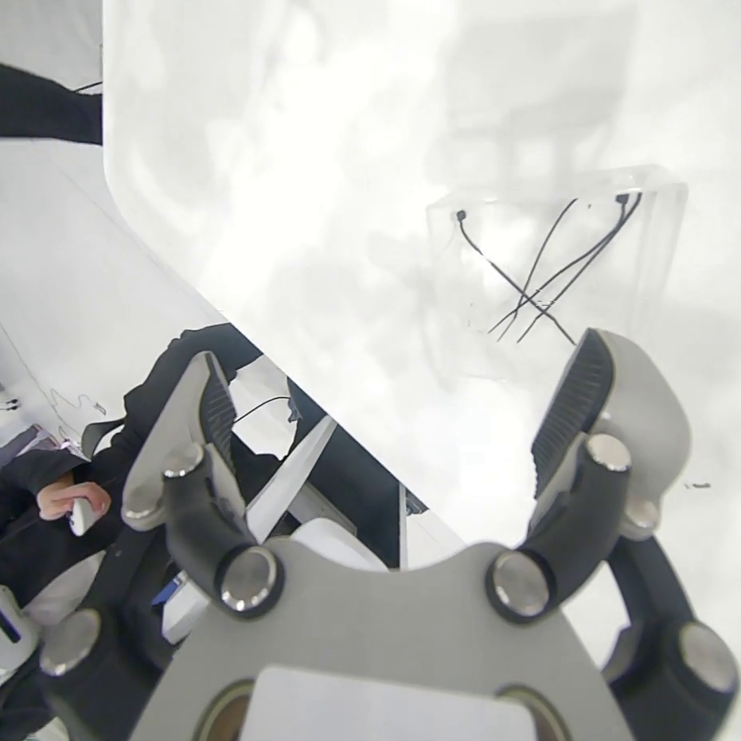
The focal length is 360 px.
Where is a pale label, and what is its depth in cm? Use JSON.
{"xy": [397, 724], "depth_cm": 4.2}
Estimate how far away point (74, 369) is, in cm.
248.9
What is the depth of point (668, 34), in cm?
12.5
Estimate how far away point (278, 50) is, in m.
0.188
